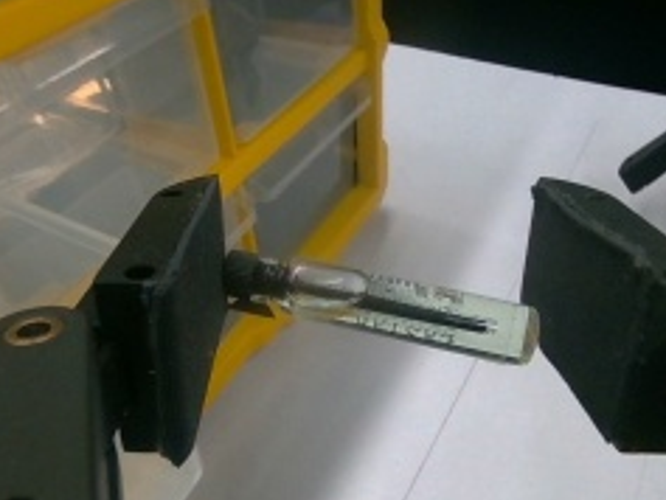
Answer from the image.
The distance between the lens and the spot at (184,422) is 3.4 in.
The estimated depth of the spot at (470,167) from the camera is 18.4 in.
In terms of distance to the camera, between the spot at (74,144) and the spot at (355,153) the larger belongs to the spot at (355,153).
